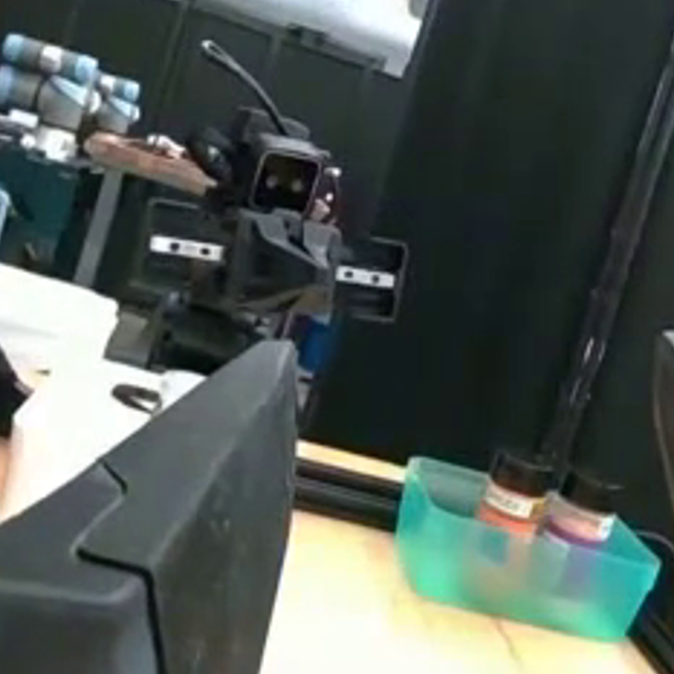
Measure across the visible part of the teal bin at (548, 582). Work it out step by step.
Physical size ≈ 18.7 cm
Edges: (401, 520), (646, 590)
Size in the image = √((646 - 401)² + (590 - 520)²) = 255 px
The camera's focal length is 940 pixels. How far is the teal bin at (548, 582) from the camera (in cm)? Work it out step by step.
Distance = focal length · physical size / size in the image = 940 · 18.7 / 255 = 68.9 cm
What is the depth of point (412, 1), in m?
4.75
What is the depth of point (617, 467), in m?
1.50
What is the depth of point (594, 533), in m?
0.69
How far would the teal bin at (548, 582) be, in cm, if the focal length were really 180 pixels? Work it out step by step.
Distance = focal length · physical size / size in the image = 180 · 18.7 / 255 = 13.2 cm
